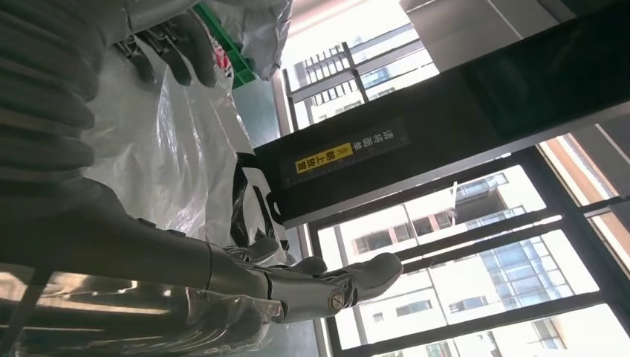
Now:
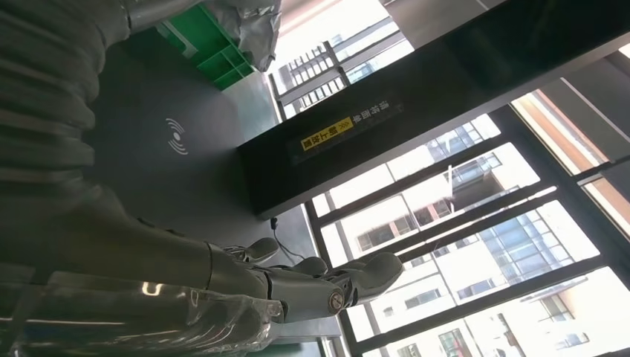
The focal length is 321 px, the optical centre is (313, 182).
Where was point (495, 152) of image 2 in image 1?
[504, 172]
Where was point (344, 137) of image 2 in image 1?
[341, 164]
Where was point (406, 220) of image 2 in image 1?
[405, 228]
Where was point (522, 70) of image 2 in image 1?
[543, 115]
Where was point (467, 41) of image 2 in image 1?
[486, 75]
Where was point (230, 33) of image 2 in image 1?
[233, 38]
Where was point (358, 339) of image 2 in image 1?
[343, 347]
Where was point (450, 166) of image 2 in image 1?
[456, 183]
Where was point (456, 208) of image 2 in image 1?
[457, 222]
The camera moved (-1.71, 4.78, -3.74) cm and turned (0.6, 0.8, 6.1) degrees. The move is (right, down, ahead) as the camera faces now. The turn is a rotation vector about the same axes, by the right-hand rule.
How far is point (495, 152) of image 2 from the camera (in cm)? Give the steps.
Same point in image 1: (504, 172)
Lens distortion: small
Corrected for the turn = (504, 172) rotated by (-0.6, -0.8, -6.1) degrees = (496, 156)
Disparity in y = 156 − 152 = 4 px, too small to triangulate
Estimated depth ≈ 300.3 cm
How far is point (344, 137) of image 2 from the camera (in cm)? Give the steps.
Same point in image 1: (341, 164)
Lens distortion: small
Corrected for the turn = (341, 164) rotated by (-0.6, -0.8, -6.1) degrees = (335, 165)
Disparity in y = 165 − 137 = 28 px
Pixels from centre = 165 − 182 = -17 px
Depth = (focal length × move down − pixels from centre × move ahead) / disparity = (321 × 4.78 − (-17) × (-3.74)) / 28 = (1534.38 − 63.58) / 28 = 1470.8 / 28 = 52.5 cm
